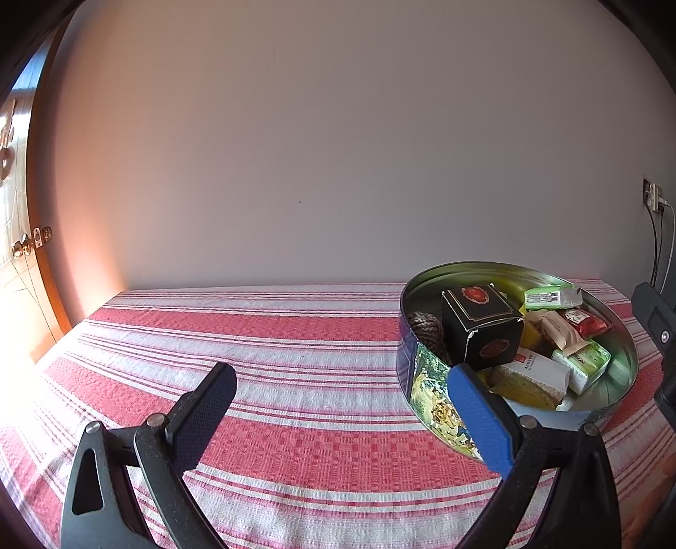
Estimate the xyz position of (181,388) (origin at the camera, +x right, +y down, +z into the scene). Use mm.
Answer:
(-160, 100, 214)

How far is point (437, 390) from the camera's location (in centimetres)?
15.1

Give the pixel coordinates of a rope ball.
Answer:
(427, 327)

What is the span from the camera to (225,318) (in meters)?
0.34

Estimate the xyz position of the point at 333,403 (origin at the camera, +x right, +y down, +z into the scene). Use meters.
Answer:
(-0.005, 0.096, 0.205)

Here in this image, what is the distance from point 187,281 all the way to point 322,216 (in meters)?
0.30

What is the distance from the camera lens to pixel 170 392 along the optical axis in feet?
0.68

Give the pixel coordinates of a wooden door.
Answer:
[42,237]

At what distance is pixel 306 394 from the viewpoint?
216 millimetres

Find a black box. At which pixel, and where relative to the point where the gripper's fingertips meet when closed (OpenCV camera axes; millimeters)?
(482, 325), offset (104, -9, 36)

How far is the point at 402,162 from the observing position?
0.35 m

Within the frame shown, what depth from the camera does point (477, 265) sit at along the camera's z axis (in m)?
0.31

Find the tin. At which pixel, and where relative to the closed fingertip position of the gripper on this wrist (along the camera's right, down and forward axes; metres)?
(423, 287), offset (0.094, -0.038, 0.152)

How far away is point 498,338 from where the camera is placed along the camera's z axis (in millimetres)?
169

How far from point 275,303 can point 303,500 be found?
288 mm

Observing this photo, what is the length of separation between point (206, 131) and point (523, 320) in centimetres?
50.5

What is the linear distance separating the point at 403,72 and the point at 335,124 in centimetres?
14.1

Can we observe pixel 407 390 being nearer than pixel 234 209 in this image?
Yes

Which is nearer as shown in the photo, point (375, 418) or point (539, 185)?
point (375, 418)

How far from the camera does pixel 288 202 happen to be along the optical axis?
0.39 meters

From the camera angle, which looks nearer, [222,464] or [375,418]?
[222,464]

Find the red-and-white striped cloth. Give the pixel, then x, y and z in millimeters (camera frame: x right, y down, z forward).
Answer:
[296,338], at (-50, 56, 296)
